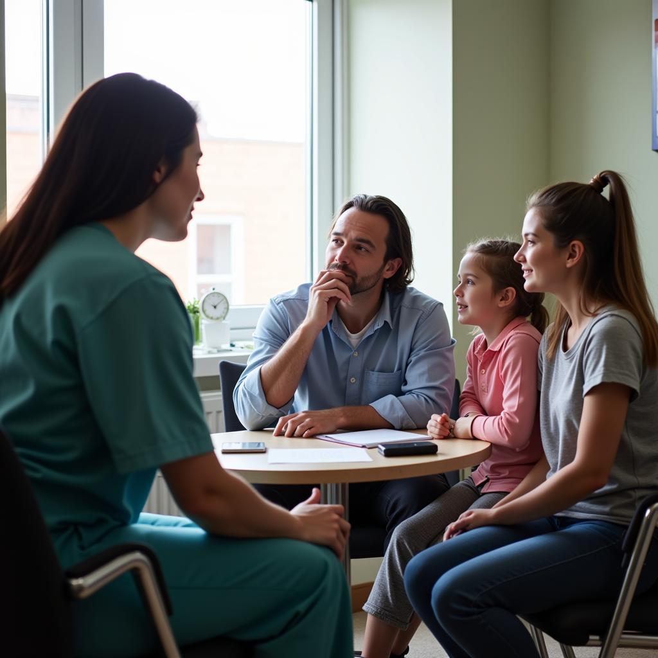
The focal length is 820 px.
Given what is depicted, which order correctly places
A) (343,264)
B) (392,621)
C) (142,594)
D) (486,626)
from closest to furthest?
(142,594) → (486,626) → (392,621) → (343,264)

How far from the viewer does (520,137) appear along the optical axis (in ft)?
10.7

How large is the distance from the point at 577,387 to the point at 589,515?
262mm

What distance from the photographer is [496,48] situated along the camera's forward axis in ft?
10.3

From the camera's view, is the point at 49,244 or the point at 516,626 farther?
the point at 516,626

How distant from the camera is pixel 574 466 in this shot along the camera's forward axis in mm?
1625

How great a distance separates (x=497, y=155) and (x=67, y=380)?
2.41 m

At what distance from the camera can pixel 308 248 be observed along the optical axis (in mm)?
3498

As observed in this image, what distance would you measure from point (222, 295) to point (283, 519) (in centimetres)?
189

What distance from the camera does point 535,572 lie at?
154 centimetres

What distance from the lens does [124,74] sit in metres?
1.30

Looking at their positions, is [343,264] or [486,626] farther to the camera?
[343,264]

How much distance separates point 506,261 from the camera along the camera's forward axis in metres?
2.18

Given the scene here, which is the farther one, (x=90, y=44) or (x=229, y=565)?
(x=90, y=44)

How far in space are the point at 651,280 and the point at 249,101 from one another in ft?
5.55

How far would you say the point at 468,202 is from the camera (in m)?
3.11

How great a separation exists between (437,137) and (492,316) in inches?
45.1

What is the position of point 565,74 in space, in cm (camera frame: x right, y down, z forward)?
(93, -100, 324)

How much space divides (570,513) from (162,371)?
0.99 m

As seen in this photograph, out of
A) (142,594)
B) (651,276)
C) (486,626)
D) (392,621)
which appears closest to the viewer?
(142,594)

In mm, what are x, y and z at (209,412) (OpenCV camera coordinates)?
(-420, 293, 2906)

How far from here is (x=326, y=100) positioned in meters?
3.46

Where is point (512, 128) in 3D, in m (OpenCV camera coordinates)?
(0.72, -0.79, 3.22)
